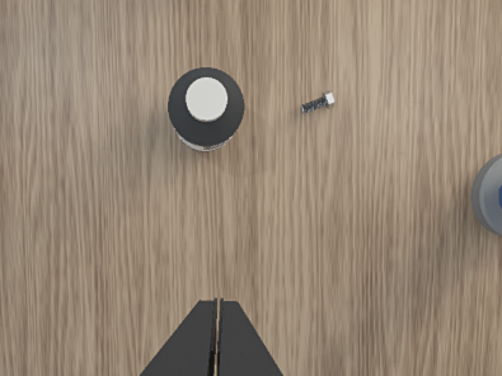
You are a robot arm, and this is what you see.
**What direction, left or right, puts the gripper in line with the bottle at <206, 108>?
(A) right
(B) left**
B

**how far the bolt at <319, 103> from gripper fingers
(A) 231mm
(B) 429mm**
B

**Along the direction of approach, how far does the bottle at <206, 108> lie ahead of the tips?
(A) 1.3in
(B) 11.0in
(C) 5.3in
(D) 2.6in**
B

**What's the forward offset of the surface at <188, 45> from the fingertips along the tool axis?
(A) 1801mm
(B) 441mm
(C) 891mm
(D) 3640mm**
B

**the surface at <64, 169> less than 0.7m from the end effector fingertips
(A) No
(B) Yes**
B

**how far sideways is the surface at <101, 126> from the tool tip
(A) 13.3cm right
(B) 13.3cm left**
B

